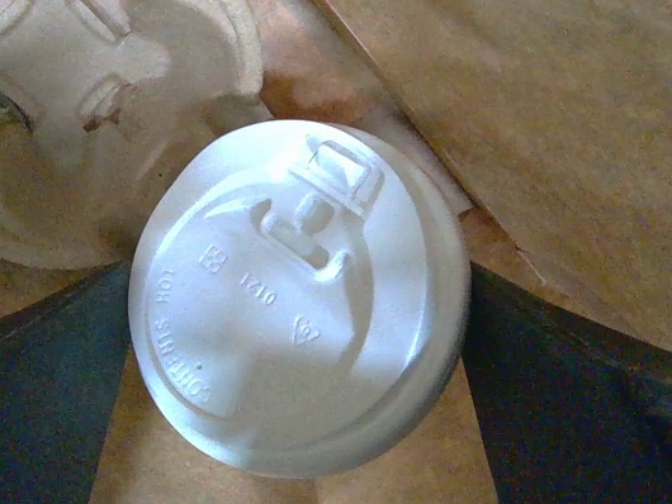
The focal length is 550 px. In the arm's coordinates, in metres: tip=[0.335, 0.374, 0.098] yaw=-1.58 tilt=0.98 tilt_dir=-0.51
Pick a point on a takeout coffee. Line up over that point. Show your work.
Takeout coffee: pixel (297, 295)
Where the gripper would land: (291, 273)
Error right in the image ~ -0.018 m
Error up in the image ~ 0.002 m
Image right, in the arm's axes = (cos(yaw), sin(yaw)) = (cos(-1.58), sin(-1.58)) = (-0.009, -1.000)
Image up, in the arm's axes = (-sin(yaw), cos(yaw)) = (1.000, -0.009)
Move = error right * image right + error up * image up = -0.018 * (-0.009, -1.000) + 0.002 * (1.000, -0.009) = (0.002, 0.018) m
Goal = tip + move = (0.335, 0.374) + (0.002, 0.018) = (0.337, 0.392) m
Distance to move = sqrt(0.002**2 + 0.018**2) = 0.018 m
Lined up already (within 0.02 m)? 0.018 < 0.02, so yes
